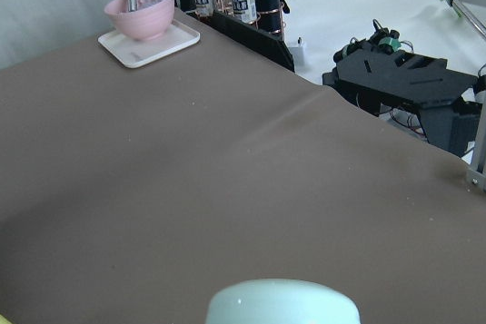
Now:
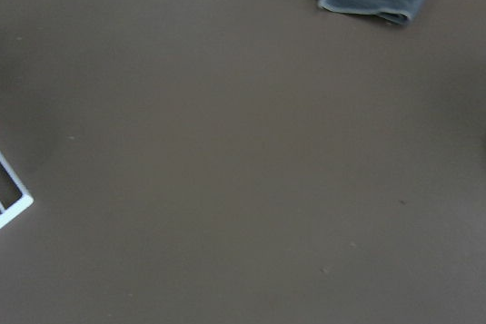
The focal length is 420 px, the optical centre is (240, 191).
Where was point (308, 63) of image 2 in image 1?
out of view
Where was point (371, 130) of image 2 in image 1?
out of view
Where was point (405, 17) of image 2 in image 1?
out of view
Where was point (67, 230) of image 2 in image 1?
out of view
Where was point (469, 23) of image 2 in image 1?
out of view
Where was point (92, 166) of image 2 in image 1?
out of view
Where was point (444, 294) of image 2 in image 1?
out of view
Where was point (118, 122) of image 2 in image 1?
out of view
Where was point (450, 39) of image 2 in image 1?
out of view
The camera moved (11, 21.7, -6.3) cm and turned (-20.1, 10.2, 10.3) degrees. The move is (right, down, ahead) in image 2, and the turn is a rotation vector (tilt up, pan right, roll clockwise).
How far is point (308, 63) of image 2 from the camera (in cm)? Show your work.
In image 1: out of view, so can't triangulate
Estimated depth: about 45.6 cm
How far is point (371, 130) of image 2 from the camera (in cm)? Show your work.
In image 1: out of view, so can't triangulate
Estimated depth: about 40.8 cm
